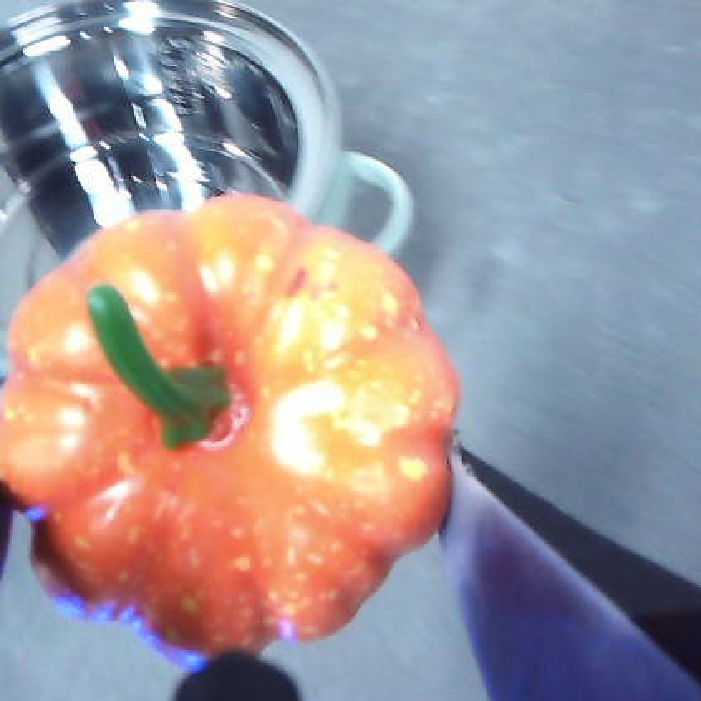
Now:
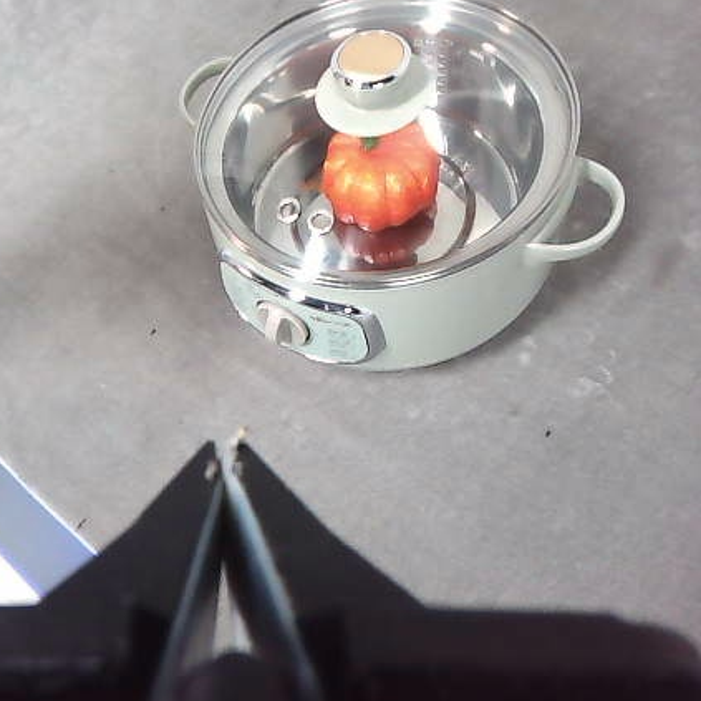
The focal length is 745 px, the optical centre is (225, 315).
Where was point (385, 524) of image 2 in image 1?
hidden
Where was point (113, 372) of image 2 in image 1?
out of view
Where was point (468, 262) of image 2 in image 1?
hidden
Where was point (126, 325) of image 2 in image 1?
out of view
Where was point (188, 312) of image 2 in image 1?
out of view
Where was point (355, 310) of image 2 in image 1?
hidden
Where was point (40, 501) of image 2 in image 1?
out of view
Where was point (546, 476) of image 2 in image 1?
hidden
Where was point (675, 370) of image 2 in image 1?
[511, 408]
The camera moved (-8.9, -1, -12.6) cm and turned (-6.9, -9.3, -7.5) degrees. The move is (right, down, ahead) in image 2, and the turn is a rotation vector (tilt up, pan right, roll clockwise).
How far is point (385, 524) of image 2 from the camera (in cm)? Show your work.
Same point in image 1: hidden, so can't triangulate
Estimated depth ≈ 49.3 cm
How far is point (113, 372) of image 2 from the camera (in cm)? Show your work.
Same point in image 1: out of view, so can't triangulate
Estimated depth ≈ 59.1 cm
